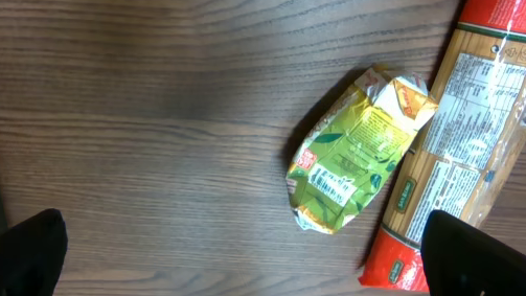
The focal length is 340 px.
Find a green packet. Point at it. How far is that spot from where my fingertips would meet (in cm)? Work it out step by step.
Where the fingertips would meet: pixel (235, 229), depth ≈ 9.5 cm
Green packet: pixel (352, 150), depth ≈ 24.7 cm
Ahead = object depth − fingertip depth = 24.7 − 9.5 = 15.2 cm
Right of the fingertips ≈ 8.4 cm
Down from the fingertips ≈ -0.4 cm
Distance = √(ahead² + right² + down²) = √(15.2² + 8.4² + (-0.4)²) = 17.4 cm
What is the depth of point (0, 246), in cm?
7.2
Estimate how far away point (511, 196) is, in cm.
31.1
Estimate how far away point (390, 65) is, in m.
0.271
